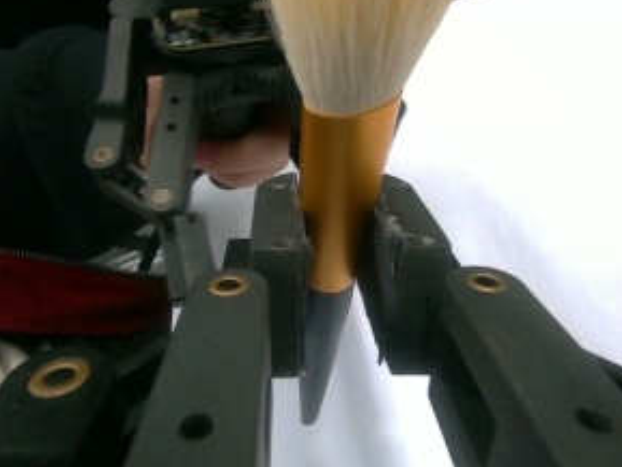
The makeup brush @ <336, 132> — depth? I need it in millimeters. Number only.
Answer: 84
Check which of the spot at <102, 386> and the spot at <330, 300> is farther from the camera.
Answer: spot at <330, 300>
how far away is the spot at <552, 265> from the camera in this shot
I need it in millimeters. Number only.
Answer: 233
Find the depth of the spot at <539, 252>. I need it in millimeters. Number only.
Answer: 240
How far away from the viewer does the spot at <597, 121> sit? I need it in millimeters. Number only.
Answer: 286
